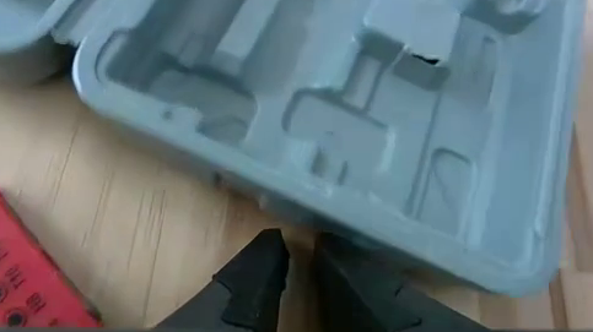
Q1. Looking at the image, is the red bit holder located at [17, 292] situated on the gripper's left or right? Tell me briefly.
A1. To grasp the red bit holder located at [17, 292], the jaws have to slide left.

